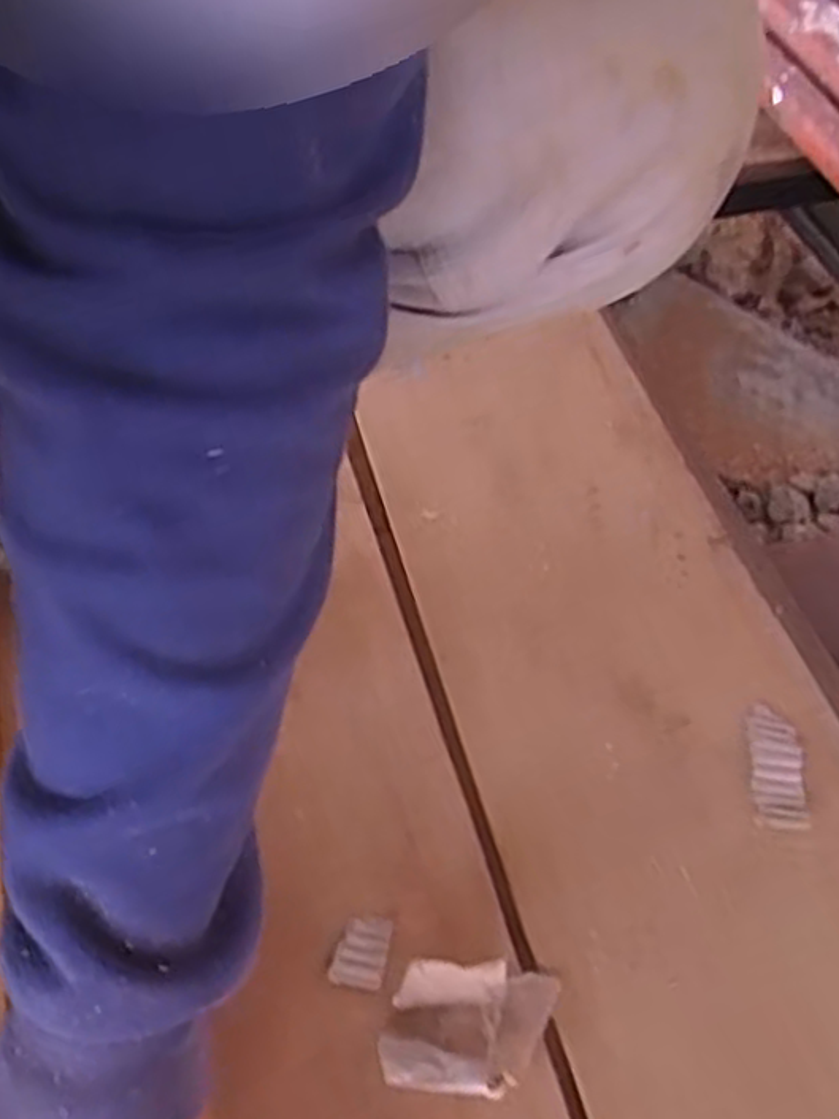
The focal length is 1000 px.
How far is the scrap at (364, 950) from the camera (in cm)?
44.4
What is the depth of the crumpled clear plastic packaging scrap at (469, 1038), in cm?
42.2
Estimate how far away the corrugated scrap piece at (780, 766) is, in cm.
50.3
